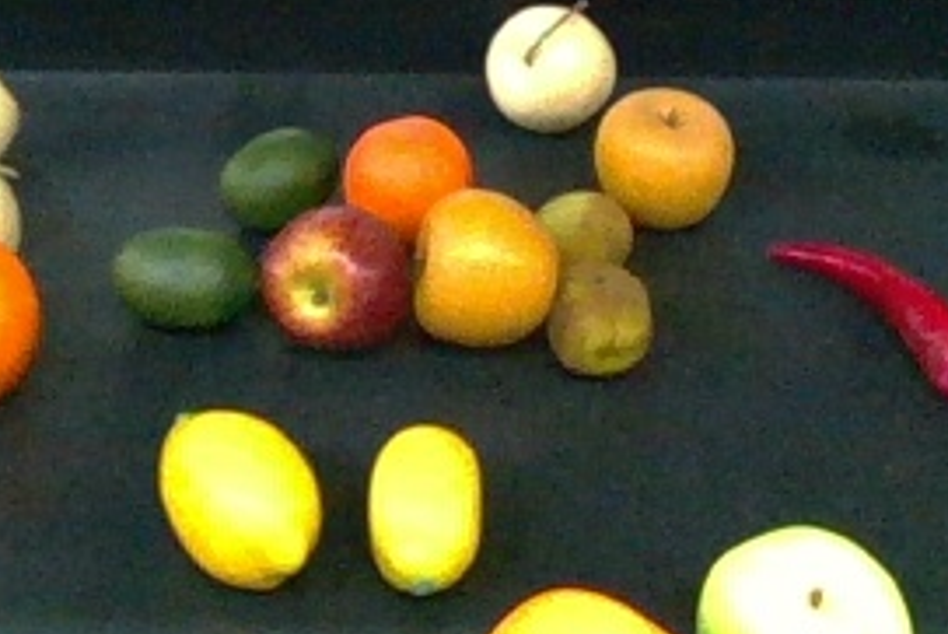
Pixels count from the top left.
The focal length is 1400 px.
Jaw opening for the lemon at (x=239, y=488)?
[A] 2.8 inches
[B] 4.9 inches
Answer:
A
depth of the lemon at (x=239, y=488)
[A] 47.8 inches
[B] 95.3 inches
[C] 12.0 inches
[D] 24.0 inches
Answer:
D
